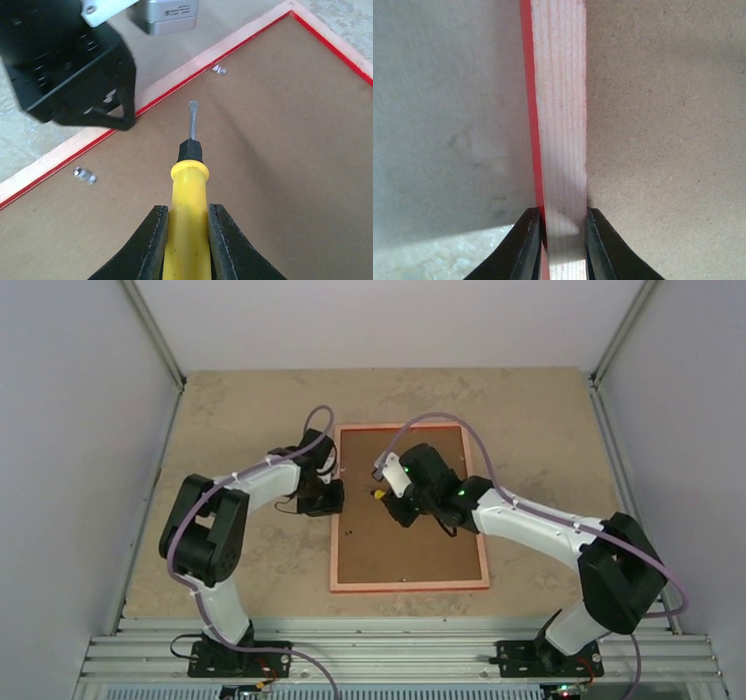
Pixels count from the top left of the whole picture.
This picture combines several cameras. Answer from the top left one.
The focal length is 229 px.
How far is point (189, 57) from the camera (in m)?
0.260
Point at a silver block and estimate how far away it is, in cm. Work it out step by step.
Position in the image: (169, 14)
Edges: (128, 18), (196, 18)
Apparent size = 196 - 128 = 68 px
Real size: about 4.9 cm
Depth = focal length * real size / apparent size = 229 * 4.9 / 68 = 16.5 cm
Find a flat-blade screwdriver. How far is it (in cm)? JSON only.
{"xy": [188, 193], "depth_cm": 9.8}
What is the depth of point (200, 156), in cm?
11.7
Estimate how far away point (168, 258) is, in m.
0.080
